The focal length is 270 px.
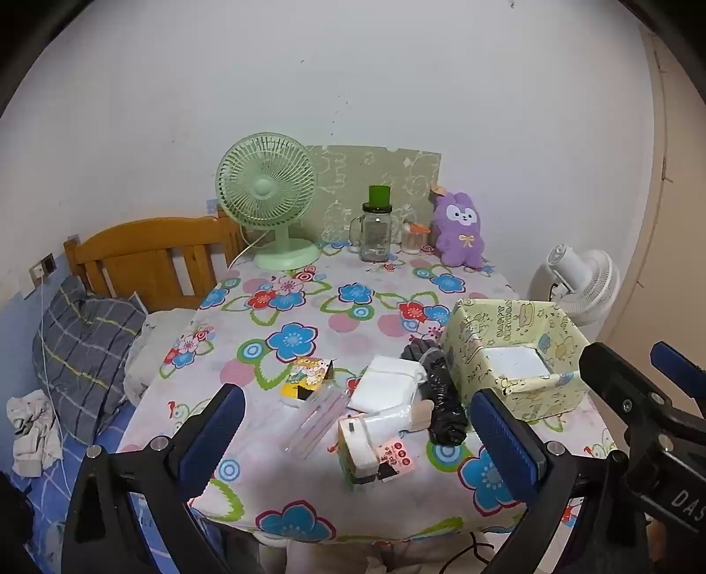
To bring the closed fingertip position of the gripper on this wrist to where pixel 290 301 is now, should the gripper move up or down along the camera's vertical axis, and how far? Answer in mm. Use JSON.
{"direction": "up", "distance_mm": 48}

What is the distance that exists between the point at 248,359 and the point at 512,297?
0.566 metres

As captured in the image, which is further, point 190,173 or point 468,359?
point 190,173

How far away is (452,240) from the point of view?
65.2cm

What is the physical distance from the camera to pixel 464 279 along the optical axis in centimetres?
61.8

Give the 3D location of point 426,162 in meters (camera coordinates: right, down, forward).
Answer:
(0.197, -0.406, 0.659)

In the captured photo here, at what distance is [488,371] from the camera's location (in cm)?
25.0

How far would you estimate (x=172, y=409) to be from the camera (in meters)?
0.297

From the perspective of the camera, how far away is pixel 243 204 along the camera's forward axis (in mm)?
495

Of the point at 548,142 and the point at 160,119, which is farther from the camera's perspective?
the point at 548,142

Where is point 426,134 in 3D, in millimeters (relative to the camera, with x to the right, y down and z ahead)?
(191, -473, 614)

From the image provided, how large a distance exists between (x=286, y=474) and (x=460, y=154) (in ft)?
2.684

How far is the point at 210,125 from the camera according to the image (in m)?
0.560

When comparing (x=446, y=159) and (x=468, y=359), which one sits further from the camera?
(x=446, y=159)

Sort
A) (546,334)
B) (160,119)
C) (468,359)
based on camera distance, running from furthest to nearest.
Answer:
(160,119), (546,334), (468,359)

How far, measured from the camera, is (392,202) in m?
0.727

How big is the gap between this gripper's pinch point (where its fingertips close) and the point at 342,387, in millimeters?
225

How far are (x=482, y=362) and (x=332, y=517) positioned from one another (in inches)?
8.81

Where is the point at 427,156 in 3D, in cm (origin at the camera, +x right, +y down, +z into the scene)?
(19.8, -42.0, 65.0)

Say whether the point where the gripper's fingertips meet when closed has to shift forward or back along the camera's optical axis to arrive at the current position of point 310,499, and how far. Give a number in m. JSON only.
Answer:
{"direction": "forward", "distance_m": 0.094}

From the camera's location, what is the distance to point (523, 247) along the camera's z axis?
799 millimetres

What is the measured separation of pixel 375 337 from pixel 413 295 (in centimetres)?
15.7

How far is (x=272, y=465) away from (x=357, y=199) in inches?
26.63

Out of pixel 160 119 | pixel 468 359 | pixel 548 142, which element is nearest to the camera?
pixel 468 359

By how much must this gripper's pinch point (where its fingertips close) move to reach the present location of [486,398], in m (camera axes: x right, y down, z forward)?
(0.053, 0.002, -0.033)

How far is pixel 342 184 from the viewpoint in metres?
0.696

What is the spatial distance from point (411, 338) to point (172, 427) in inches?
15.21
